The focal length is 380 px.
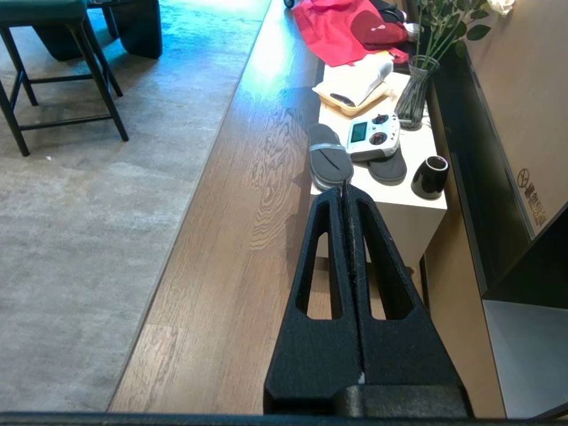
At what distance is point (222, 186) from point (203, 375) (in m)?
0.76

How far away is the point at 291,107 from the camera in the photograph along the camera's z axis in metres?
1.97

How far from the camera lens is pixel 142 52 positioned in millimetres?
2213

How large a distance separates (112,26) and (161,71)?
422 millimetres

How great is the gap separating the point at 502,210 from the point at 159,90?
176.1 cm

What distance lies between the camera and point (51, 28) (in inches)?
76.23

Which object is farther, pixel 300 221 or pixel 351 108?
pixel 300 221

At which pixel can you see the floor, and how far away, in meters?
(227, 248), 1.399 meters

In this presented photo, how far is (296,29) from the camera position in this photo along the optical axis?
2542 mm

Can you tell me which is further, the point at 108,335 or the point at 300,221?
the point at 300,221

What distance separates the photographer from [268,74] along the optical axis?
2167 mm

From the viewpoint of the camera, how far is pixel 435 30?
3.679ft

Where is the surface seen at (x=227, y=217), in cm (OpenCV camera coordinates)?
(-21.8, 1.6, 149.4)

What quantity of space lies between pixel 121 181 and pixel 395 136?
1113 millimetres

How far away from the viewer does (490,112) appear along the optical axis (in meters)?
0.96

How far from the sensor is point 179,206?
59.74 inches

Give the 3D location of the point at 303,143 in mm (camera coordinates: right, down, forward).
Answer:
(93, -331, 1801)

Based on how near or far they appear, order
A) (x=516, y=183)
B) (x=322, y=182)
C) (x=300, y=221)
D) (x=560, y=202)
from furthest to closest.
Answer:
(x=300, y=221)
(x=322, y=182)
(x=516, y=183)
(x=560, y=202)
